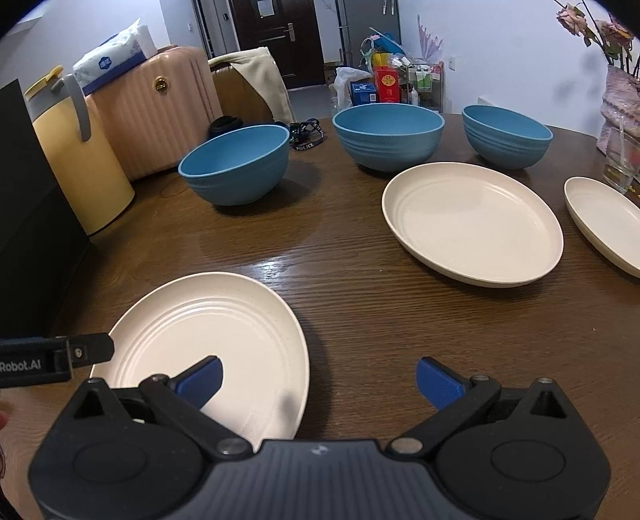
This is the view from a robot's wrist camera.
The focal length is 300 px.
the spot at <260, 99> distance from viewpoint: 0.627 m.
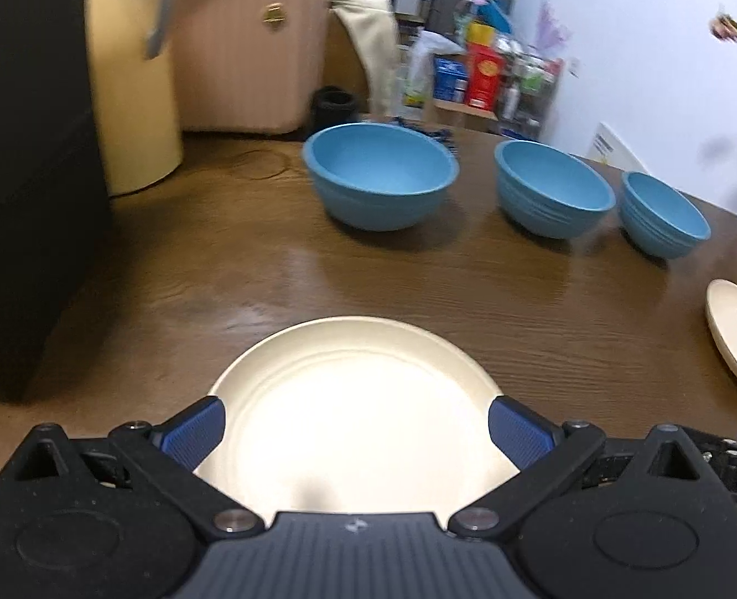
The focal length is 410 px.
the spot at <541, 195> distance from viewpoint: 0.386 m.
